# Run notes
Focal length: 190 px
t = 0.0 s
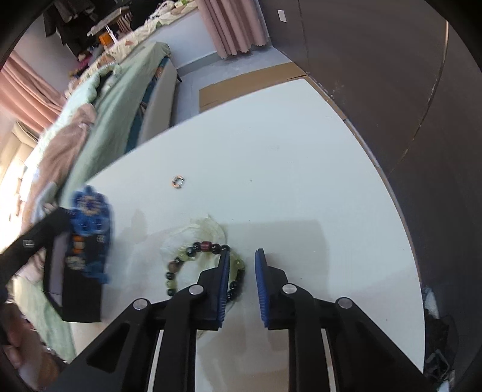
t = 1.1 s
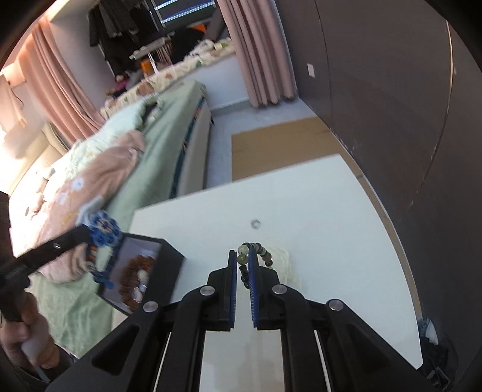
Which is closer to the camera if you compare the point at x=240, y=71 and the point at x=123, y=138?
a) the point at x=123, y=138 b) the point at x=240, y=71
a
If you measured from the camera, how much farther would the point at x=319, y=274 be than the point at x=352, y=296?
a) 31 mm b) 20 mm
a
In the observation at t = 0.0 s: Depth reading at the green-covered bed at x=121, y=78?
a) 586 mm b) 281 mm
a
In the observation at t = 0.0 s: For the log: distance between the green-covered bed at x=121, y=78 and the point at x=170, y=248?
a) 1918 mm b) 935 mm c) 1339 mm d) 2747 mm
b
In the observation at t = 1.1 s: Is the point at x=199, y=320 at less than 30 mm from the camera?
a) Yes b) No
b
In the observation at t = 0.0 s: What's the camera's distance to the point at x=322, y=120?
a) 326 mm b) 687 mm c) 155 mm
c
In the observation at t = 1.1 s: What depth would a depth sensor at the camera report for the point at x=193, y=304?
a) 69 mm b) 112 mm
a
